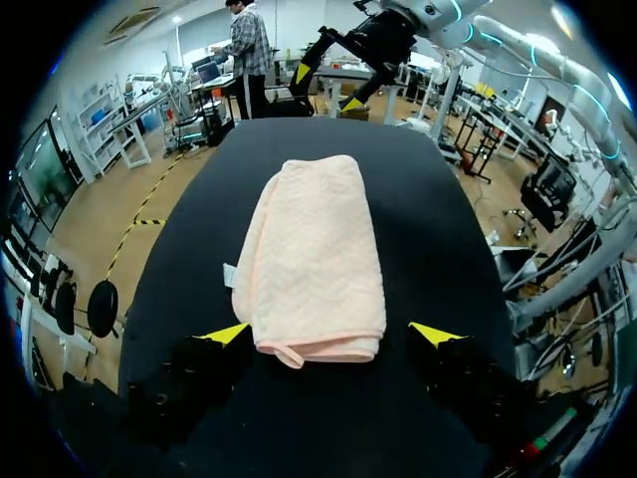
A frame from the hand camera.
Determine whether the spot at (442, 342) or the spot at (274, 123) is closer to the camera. spot at (442, 342)
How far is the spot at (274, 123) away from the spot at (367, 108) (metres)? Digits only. 1.731
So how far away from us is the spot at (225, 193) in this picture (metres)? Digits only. 0.385
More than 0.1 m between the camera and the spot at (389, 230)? yep
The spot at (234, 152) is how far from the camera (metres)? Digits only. 0.477
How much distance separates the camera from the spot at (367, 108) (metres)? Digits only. 1.824
